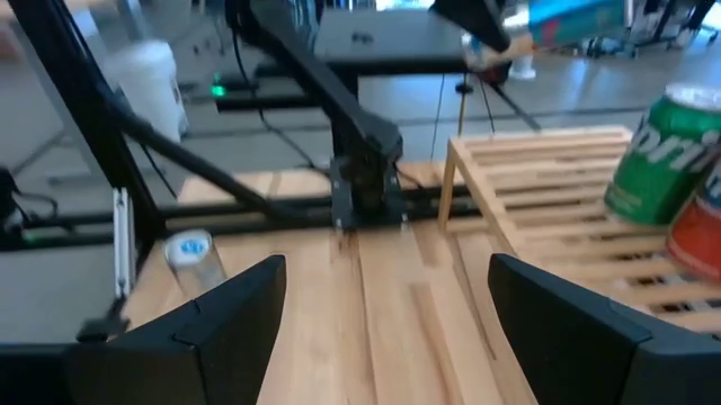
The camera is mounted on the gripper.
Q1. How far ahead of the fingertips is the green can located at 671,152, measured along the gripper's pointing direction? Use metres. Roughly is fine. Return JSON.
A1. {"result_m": 0.20}

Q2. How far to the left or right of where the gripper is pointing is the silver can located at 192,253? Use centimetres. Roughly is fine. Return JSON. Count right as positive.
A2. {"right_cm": -19}

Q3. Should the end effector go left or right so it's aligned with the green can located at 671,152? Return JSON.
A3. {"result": "right"}

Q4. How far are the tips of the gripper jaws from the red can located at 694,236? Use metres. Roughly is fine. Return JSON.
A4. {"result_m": 0.32}

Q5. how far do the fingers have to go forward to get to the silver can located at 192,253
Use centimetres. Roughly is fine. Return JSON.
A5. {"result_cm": 25}

